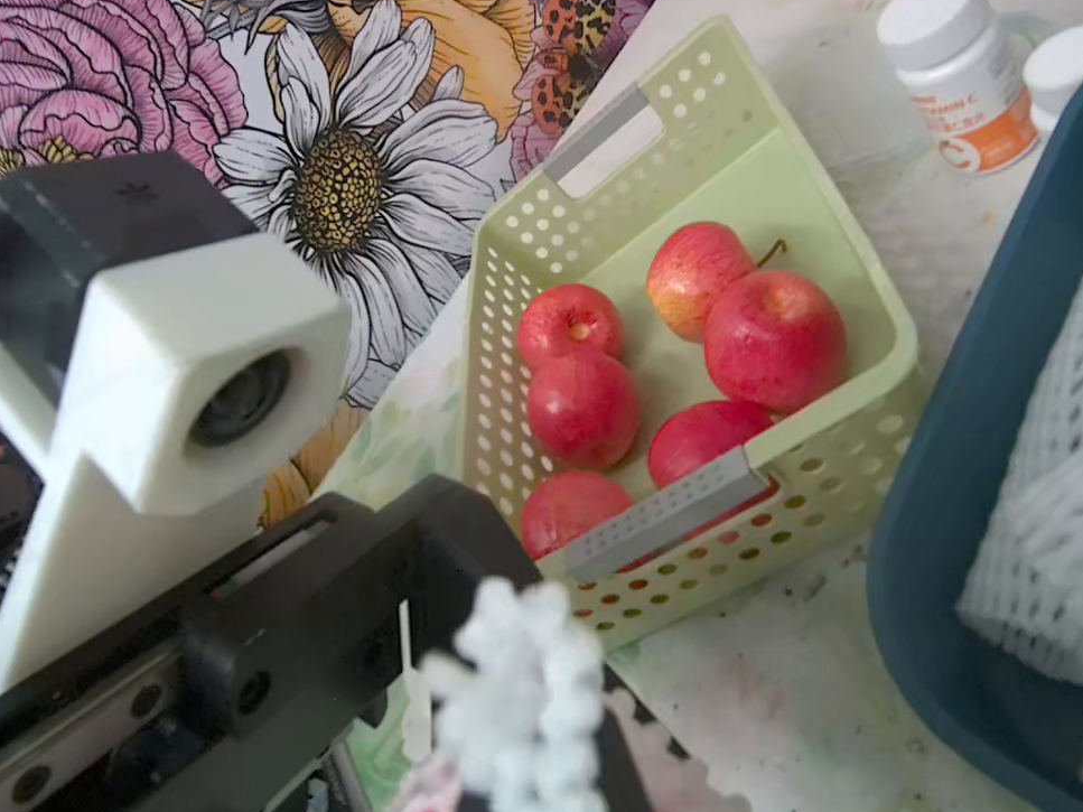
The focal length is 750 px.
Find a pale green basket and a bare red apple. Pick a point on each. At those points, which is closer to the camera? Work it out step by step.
Pale green basket: pixel (731, 169), depth ≈ 48.8 cm
Bare red apple: pixel (582, 398), depth ≈ 37.9 cm
Compare the depths: 37.9 < 48.8
Answer: bare red apple
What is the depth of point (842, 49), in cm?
48.7
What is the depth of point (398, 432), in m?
0.61
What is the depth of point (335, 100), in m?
0.67
